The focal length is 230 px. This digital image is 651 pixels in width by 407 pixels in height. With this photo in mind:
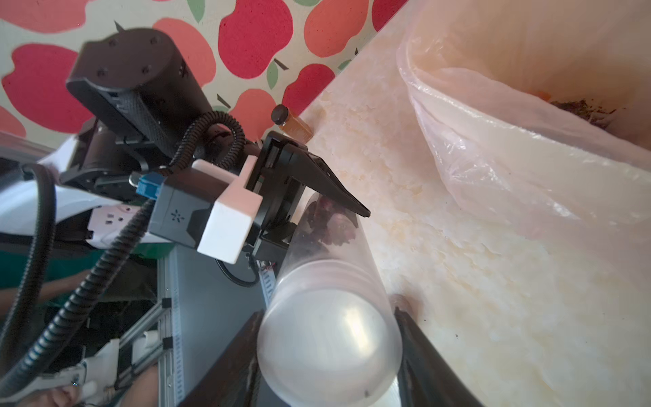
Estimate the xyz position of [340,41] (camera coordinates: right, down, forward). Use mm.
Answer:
(35, -385, 606)

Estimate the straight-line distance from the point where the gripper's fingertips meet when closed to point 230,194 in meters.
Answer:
0.083

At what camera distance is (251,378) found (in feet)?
0.269

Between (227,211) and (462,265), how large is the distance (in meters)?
0.352

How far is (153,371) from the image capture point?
2.260 ft

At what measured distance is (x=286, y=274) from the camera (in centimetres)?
9.6

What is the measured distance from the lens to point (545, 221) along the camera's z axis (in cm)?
15.0

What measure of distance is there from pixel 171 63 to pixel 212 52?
46.3cm

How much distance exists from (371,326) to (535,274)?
34.1cm

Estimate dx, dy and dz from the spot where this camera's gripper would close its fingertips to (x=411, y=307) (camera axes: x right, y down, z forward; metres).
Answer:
(0.134, 0.116, 0.270)

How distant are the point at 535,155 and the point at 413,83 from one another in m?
0.087

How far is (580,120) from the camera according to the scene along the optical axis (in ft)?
0.389

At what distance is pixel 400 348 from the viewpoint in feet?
0.266

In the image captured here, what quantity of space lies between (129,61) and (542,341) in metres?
0.472

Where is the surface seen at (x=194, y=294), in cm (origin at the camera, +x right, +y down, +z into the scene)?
(-39.8, 27.3, 68.3)

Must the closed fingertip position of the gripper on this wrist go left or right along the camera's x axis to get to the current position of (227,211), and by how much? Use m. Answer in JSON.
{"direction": "left", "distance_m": 0.053}

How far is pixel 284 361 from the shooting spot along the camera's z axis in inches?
3.25

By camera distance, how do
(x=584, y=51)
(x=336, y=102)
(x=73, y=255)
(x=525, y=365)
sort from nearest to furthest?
(x=584, y=51)
(x=525, y=365)
(x=73, y=255)
(x=336, y=102)

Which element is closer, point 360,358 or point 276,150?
point 360,358

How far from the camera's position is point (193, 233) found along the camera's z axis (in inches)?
4.76

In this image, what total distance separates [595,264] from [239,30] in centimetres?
69.8

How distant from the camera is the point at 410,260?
1.261 feet

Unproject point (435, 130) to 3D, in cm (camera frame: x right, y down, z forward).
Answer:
(8.5, -4.8, 18.0)

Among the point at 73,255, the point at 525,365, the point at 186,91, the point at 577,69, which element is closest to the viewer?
the point at 186,91

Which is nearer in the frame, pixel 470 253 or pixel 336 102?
pixel 470 253

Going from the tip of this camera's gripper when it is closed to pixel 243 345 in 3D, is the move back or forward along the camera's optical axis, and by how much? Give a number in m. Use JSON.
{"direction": "back", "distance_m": 0.020}

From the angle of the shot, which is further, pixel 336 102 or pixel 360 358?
pixel 336 102
